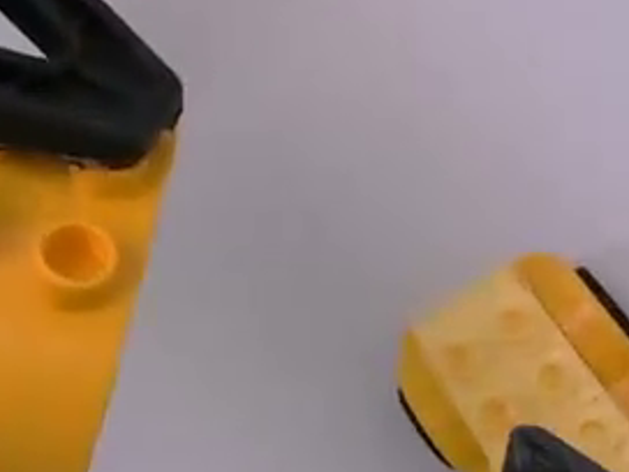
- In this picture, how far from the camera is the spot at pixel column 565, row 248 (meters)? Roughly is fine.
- Its depth is about 0.28 meters.
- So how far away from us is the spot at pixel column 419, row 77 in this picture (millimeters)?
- Depth: 322 millimeters.
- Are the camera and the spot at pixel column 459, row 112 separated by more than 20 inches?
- No
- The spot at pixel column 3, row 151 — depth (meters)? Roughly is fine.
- That's 0.10 meters.
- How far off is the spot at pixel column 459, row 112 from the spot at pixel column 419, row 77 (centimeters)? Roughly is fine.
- That's roughly 2 centimeters.
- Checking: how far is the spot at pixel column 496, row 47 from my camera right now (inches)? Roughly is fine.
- I'd say 12 inches.
